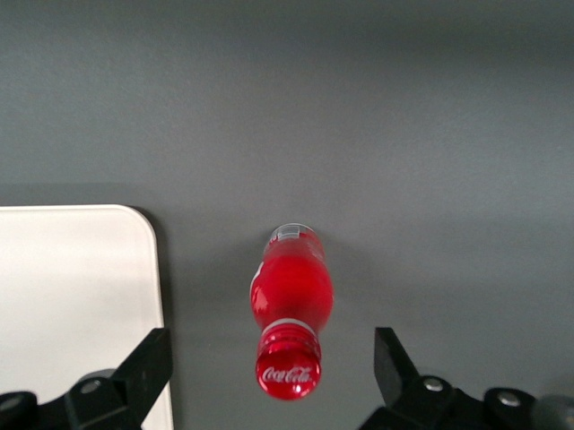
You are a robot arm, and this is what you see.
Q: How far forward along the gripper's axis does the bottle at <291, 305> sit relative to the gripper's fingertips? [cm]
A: 2.8 cm
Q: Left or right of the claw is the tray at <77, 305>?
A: left
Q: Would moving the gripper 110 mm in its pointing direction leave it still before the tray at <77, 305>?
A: yes
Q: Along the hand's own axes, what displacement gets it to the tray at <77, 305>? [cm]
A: left by 18.8 cm, then down by 5.1 cm, then forward by 15.5 cm
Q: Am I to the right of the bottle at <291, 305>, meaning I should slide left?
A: no
